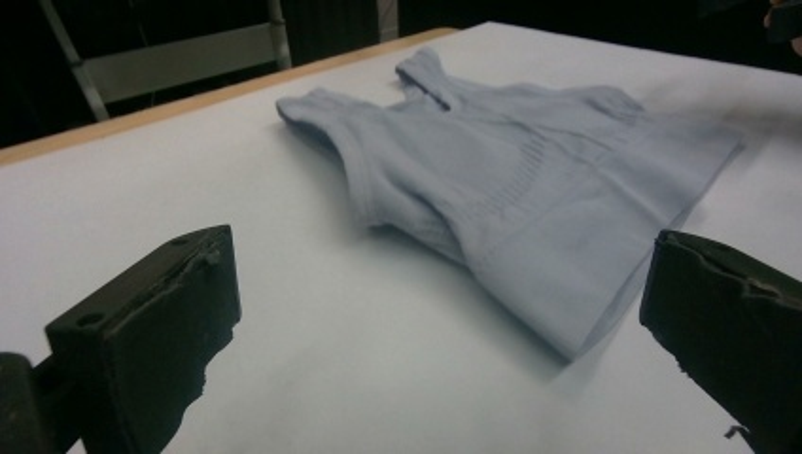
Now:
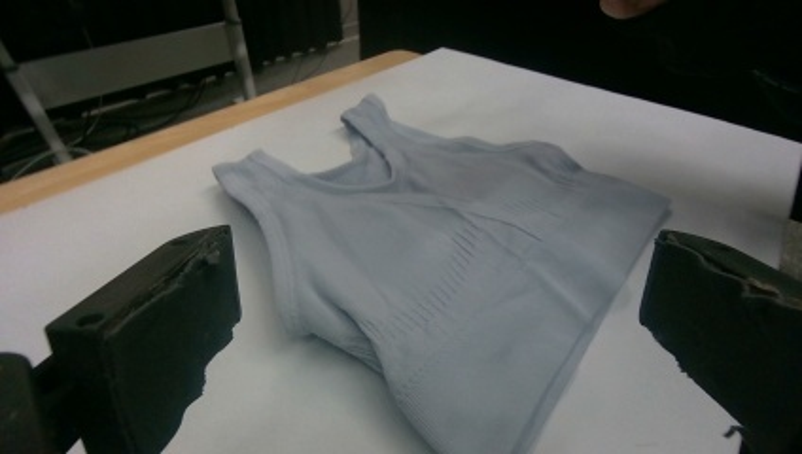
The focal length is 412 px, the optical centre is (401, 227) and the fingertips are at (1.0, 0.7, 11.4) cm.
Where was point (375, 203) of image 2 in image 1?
[441, 117]
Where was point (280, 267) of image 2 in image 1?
[353, 161]
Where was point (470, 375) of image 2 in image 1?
[548, 255]
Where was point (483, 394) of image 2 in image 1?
[564, 273]
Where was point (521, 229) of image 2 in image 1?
[591, 140]
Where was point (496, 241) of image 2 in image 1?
[565, 150]
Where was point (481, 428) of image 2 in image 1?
[564, 298]
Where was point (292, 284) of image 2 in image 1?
[365, 173]
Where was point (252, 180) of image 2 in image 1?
[316, 107]
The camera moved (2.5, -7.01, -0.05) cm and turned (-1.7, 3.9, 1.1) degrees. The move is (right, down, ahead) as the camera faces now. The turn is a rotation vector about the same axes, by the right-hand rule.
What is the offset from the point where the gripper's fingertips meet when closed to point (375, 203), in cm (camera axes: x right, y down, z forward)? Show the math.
Match in image 1: (441, 117)
Lens distortion: small
Corrected for the turn = (441, 117) rotated by (1.7, -3.9, -1.1) degrees = (411, 104)
Parallax in y = 104 - 203 = -99 px
Pixels from centre = 104 - 227 = -123 px
Depth = (focal length × move down - pixels from centre × move ahead) / parallax = (412 × (-7.01) - (-123) × (-0.05)) / (-99) = (-2888.12 - 6.15) / (-99) = -2894.27 / (-99) = 29.2 cm
Right of the camera = (x - centre x) × depth / focal length = (375 - 401) × 29.2 / 412 = -1.8 cm
Down from the camera = (y - centre y) × depth / focal length = (203 - 227) × 29.2 / 412 = -1.7 cm
Offset = (right, down, depth) - fingertips = (-1.8, -1.7, 29.2) - (1.0, 0.7, 11.4) = (-2.8, -2.4, 17.8) cm
Is that point where the fingertips would close? no
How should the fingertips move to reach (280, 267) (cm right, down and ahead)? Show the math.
Match in image 1: (353, 161)
Lens distortion: small
Corrected for the turn = (353, 161) rotated by (1.7, -3.9, -1.1) degrees = (323, 149)
Parallax in y = 149 - 267 = -118 px
Pixels from centre = 149 - 227 = -78 px
Depth = (focal length × move down - pixels from centre × move ahead) / parallax = (412 × (-7.01) - (-78) × (-0.05)) / (-118) = (-2888.12 - 3.9) / (-118) = -2892.02 / (-118) = 24.5 cm
Right of the camera = (x - centre x) × depth / focal length = (280 - 401) × 24.5 / 412 = -7.2 cm
Down from the camera = (y - centre y) × depth / focal length = (267 - 227) × 24.5 / 412 = 2.4 cm
Offset = (right, down, depth) - fingertips = (-7.2, 2.4, 24.5) - (1.0, 0.7, 11.4) = (-8.2, 1.7, 13.1) cm
Is that point where the fingertips would close? no
